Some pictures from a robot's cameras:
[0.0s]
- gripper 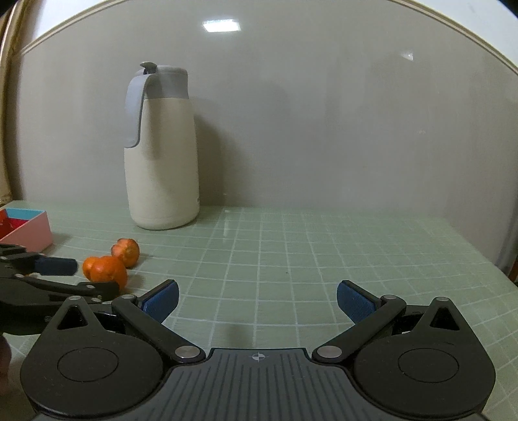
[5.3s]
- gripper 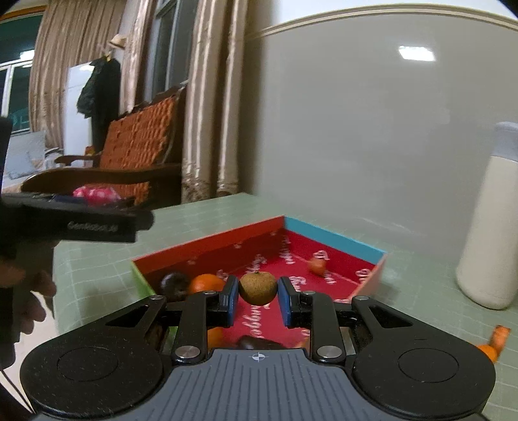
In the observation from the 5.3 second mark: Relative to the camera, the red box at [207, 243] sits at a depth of 0.275 m.
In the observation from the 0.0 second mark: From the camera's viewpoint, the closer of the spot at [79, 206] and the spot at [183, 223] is the spot at [183, 223].
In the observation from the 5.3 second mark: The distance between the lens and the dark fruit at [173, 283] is 0.228 m.
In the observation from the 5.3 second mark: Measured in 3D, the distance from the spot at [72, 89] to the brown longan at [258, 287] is 3.428 m.
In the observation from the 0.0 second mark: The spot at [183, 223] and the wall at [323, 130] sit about 0.320 m from each other.
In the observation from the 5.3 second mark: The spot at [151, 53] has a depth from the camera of 1.542 m.
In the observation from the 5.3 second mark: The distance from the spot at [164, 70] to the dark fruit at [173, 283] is 1.893 m.
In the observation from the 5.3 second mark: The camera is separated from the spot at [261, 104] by 0.679 m.
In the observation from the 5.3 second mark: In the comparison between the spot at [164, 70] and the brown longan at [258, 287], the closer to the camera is the brown longan at [258, 287].
